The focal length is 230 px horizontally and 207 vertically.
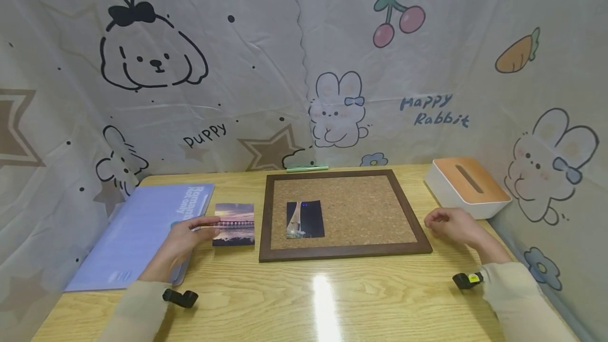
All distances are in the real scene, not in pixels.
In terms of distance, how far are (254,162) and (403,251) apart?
0.504m

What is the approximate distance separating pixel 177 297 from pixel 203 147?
0.444 metres

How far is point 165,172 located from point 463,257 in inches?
34.65

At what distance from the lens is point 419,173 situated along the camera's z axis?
2.458ft

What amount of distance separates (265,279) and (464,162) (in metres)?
0.622

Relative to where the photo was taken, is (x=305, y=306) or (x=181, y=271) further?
(x=181, y=271)

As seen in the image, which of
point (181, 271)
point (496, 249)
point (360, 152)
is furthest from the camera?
point (360, 152)

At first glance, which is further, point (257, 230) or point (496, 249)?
point (257, 230)

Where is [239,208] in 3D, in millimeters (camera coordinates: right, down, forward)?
(-164, 104, 592)

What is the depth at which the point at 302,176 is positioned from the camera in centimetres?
74.4

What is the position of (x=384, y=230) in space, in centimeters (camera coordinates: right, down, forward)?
(20.0, 16.2, 58.3)

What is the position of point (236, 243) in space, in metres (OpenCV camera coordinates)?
(-0.154, 0.179, 0.528)

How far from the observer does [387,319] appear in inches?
17.63

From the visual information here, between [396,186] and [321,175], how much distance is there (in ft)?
0.743

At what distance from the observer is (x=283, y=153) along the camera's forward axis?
0.730 meters

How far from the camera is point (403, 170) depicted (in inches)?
29.83

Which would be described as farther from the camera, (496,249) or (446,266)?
(446,266)

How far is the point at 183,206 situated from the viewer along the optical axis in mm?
659

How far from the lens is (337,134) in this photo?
688mm

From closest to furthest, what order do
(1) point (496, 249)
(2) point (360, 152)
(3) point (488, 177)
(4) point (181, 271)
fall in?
(1) point (496, 249)
(4) point (181, 271)
(3) point (488, 177)
(2) point (360, 152)

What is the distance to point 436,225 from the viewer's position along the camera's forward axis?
1.721ft

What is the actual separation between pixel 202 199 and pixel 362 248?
0.466 m

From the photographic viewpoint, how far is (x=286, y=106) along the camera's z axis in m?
0.619
